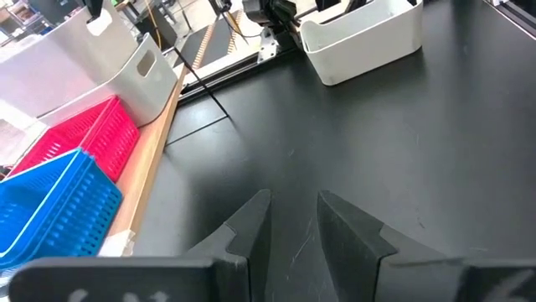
**Question:** A person stands in front of the camera, facing it. Which of their hands, right or left, is farther from the blue basket at pixel (60, 198)?
**Answer:** left

**Question:** Sweeping sideways from the photo's centre, which direction gets you to the red basket at pixel (99, 130) before you hit the edge, right or left?
**Answer:** left

**Question:** Is the blue basket at pixel (60, 198) lost if only the right half of the frame is kept?
**Answer:** yes

**Question:** Want the red basket at pixel (99, 130) farther from the image centre? Push it from which side, right or left?
**Answer:** right

